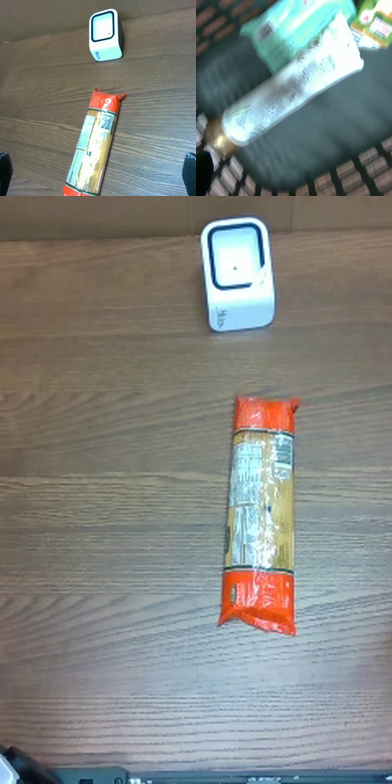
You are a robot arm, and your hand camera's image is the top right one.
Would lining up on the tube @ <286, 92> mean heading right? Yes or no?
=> No.
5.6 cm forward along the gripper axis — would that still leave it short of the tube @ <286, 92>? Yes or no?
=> Yes.
